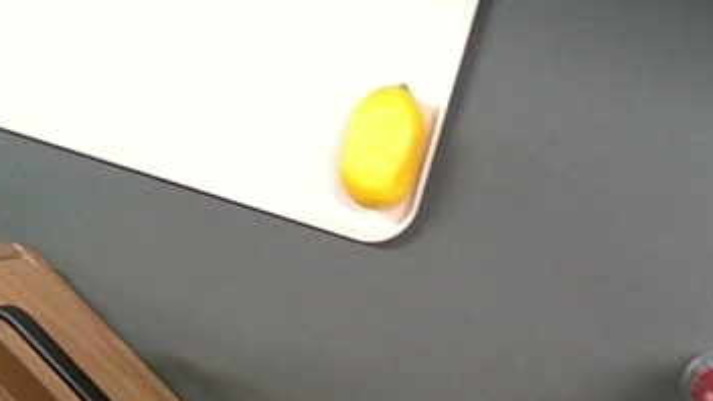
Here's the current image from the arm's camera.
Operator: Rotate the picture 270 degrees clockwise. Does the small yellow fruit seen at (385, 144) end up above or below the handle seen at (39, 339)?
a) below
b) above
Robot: b
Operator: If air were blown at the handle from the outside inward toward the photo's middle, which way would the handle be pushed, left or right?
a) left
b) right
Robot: b
